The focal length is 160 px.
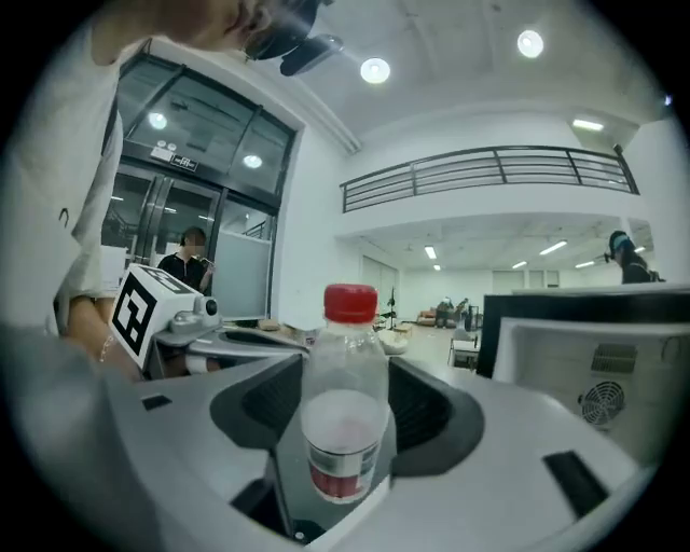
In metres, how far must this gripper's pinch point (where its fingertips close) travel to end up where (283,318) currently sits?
2.62

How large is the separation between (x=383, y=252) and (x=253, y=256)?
4.30m

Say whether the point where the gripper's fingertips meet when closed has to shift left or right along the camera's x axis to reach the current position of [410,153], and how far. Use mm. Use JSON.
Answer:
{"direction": "right", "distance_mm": 1343}

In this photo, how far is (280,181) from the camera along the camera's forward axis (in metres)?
2.66

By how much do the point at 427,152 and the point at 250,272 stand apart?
12.890ft

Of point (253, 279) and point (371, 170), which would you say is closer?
point (253, 279)

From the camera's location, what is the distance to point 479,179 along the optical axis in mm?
2014

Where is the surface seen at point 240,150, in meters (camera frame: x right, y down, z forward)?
(-1.736, -2.091, 1.998)

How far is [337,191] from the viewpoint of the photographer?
3.58m

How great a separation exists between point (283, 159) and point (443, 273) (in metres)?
7.16

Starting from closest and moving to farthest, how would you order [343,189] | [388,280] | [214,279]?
1. [214,279]
2. [343,189]
3. [388,280]

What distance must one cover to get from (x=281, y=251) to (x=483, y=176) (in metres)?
3.55

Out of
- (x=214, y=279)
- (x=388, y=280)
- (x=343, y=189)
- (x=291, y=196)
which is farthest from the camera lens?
(x=388, y=280)

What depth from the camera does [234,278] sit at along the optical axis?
2109mm

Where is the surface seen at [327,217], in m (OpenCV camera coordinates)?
(-0.399, -1.260, 3.300)

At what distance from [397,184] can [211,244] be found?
10.802ft

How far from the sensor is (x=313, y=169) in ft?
9.65

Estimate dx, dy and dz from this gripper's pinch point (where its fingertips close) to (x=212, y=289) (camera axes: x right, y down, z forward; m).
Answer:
(-1.813, 0.120, 1.748)

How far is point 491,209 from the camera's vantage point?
5.837 ft

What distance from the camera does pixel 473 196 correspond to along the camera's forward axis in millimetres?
1923

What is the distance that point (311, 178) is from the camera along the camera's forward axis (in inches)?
114.16

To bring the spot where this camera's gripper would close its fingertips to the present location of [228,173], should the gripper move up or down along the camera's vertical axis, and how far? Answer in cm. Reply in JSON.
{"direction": "up", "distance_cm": 162.3}

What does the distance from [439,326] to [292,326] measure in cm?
672.0

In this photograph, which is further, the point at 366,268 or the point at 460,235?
the point at 366,268

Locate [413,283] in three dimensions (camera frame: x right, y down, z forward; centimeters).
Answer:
(316.8, 29.1, 731.5)

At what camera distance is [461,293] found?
6.05 metres
